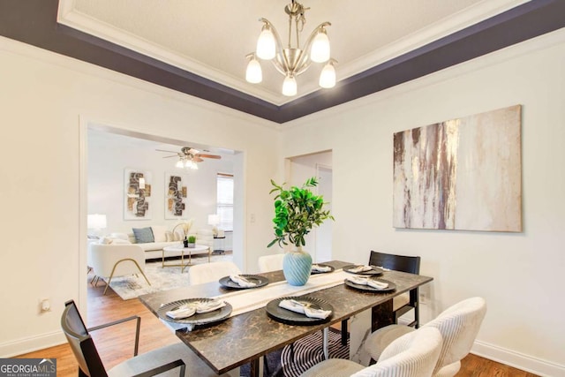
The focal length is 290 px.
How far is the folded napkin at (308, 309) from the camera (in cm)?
136.1
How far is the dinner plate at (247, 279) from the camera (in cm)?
188.2
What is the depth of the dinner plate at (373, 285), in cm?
179.5
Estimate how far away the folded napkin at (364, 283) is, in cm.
184.7
